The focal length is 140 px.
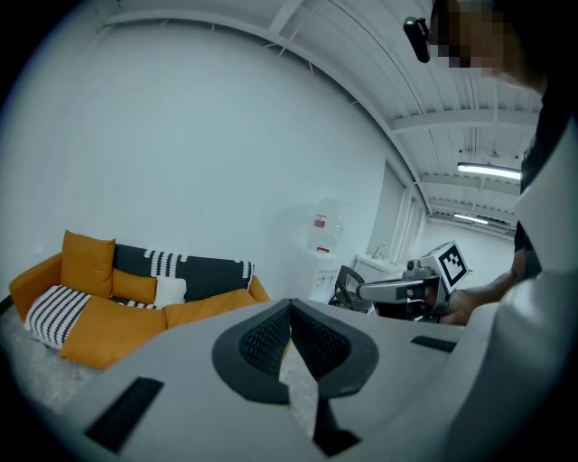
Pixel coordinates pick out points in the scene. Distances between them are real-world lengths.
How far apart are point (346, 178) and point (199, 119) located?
1.501m

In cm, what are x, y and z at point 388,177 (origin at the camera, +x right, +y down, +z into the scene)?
(195.5, -105.6, 218.6)

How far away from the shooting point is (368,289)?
188 mm

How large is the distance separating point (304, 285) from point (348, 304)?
533 millimetres

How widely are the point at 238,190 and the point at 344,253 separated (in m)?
1.410

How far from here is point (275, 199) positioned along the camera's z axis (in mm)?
1105

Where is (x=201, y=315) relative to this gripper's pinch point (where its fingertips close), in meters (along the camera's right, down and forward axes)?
(-0.433, 0.362, 0.432)

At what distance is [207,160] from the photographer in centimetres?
80.7

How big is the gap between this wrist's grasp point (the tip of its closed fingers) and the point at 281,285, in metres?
1.293

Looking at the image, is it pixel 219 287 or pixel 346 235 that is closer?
pixel 219 287

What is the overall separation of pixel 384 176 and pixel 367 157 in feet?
2.862

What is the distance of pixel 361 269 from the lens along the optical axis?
1.720 meters

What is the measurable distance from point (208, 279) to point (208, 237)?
305mm

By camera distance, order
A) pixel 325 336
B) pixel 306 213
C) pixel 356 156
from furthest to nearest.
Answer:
pixel 356 156, pixel 306 213, pixel 325 336

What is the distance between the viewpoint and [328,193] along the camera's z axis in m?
1.346

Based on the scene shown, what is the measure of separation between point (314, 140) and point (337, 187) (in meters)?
0.539

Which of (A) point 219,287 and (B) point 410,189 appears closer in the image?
(A) point 219,287

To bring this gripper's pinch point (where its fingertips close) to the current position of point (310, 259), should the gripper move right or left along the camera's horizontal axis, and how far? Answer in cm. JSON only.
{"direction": "right", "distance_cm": 17.9}

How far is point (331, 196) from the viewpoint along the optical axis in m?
1.377

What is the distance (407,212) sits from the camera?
2.651 meters

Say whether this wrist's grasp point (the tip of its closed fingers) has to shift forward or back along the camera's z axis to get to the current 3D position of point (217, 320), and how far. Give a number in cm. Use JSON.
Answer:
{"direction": "back", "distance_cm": 4.1}

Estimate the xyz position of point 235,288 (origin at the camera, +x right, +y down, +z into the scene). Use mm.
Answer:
(-404, 437, 959)

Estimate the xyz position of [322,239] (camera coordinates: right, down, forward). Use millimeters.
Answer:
(293, 69, 1125)

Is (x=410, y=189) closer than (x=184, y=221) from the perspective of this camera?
No

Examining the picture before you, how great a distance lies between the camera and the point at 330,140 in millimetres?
1228

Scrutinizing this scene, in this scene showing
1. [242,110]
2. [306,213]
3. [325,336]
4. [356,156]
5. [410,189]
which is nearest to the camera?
[325,336]

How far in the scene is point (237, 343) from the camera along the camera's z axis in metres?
0.049
